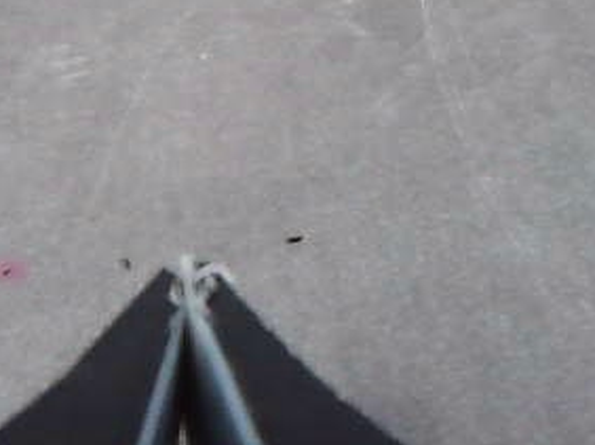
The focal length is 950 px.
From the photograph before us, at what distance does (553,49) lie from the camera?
36.7 centimetres

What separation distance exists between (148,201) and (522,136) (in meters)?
0.13

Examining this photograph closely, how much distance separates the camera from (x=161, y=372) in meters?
0.10

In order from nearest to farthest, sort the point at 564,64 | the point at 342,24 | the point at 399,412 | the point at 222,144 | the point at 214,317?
the point at 214,317 < the point at 399,412 < the point at 222,144 < the point at 564,64 < the point at 342,24

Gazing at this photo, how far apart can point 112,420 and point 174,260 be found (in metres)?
0.20

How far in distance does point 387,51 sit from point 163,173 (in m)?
0.11

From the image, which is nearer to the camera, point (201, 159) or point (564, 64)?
point (201, 159)

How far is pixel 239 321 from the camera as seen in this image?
0.11m

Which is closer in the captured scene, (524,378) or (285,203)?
(524,378)

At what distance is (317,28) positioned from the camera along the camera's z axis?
0.38 metres

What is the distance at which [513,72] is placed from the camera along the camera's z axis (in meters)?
0.36

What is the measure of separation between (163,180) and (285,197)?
1.65 inches

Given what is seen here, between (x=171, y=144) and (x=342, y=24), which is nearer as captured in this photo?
(x=171, y=144)

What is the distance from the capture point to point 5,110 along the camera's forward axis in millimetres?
349

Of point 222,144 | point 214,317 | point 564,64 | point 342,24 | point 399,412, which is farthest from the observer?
point 342,24

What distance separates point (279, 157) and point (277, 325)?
0.07 m

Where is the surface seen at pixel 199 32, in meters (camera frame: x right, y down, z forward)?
(-0.040, -0.078, 0.386)

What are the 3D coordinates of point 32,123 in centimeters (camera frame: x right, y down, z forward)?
(-9.8, -3.6, 34.3)

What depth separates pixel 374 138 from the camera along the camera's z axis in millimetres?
331

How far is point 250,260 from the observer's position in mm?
290

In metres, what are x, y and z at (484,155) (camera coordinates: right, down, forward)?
(0.061, -0.023, 0.323)

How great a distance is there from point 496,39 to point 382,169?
0.09 metres

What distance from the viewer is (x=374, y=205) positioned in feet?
1.00
